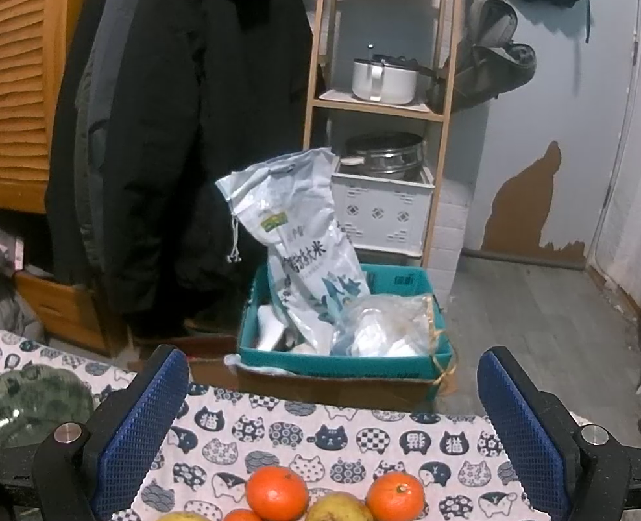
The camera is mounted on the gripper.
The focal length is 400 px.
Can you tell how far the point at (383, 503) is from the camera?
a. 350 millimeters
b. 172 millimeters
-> a. 350 millimeters
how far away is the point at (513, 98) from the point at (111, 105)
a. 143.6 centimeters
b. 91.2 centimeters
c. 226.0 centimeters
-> a. 143.6 centimeters
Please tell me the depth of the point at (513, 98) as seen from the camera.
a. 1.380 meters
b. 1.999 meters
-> a. 1.380 meters
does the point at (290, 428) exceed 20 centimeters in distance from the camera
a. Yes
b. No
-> a. Yes
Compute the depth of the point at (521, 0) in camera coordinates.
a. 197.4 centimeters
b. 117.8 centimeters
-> b. 117.8 centimeters
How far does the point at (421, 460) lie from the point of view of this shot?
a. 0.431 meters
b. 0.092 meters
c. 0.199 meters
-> a. 0.431 meters
